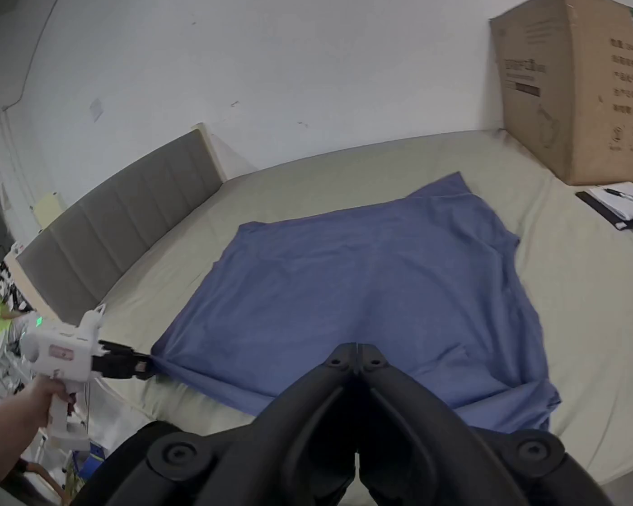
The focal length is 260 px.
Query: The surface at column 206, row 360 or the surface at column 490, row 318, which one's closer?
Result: surface at column 490, row 318
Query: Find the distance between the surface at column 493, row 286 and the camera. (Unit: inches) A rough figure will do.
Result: 12
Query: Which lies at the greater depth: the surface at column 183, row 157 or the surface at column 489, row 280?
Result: surface at column 183, row 157
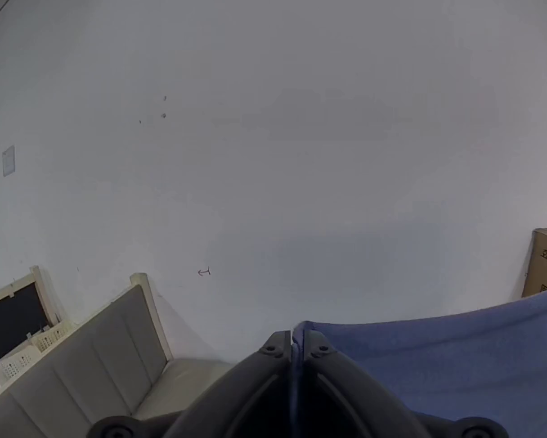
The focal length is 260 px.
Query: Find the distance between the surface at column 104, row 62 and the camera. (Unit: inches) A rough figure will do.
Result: 30
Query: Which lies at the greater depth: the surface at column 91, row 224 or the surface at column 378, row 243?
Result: surface at column 91, row 224
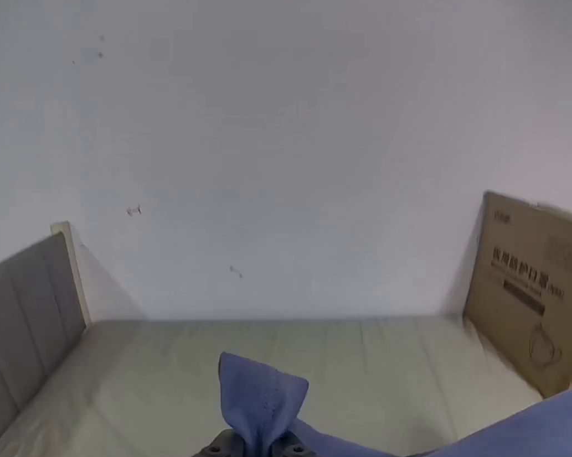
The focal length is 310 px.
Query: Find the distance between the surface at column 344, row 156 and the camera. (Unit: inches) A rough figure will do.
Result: 39
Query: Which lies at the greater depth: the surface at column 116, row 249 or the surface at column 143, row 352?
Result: surface at column 116, row 249
